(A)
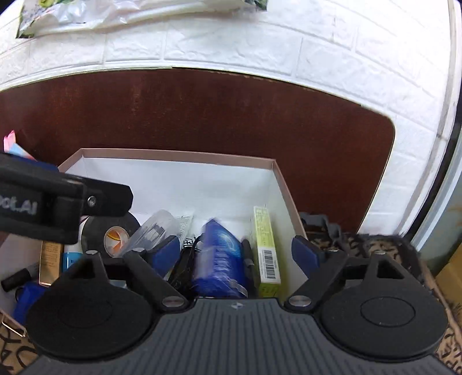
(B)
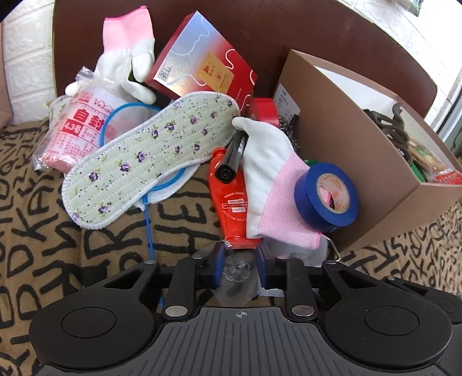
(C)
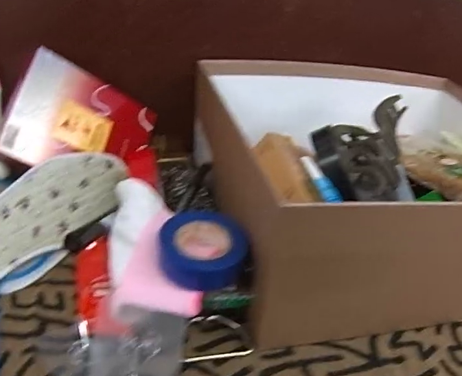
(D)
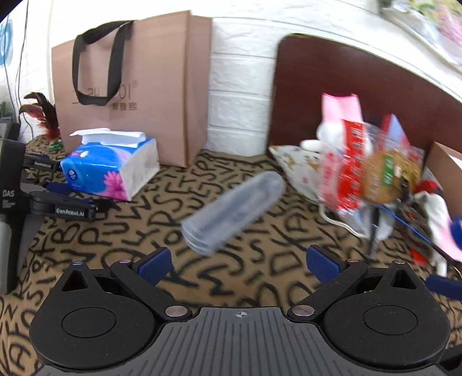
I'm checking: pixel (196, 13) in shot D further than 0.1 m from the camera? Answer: Yep.
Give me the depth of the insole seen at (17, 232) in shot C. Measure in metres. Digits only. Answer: 0.345
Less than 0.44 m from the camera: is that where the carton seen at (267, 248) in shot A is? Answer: Yep.
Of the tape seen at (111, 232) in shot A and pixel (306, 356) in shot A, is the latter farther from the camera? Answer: Nope.
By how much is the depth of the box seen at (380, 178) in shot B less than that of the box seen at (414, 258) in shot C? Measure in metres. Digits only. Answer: 0.143
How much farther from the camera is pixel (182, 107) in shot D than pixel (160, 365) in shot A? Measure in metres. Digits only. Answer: 0.252
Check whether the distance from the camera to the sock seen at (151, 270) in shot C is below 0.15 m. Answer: Nope.
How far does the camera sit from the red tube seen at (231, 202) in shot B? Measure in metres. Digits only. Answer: 0.192
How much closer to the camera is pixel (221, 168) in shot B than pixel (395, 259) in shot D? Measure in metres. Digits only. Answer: 0.060
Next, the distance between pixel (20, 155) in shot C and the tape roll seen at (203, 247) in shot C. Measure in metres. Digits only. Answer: 0.173
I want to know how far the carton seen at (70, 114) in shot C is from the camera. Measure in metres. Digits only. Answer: 0.397
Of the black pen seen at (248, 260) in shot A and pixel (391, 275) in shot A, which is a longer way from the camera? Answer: black pen seen at (248, 260) in shot A
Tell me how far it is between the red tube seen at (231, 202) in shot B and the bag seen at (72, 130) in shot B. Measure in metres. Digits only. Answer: 0.158
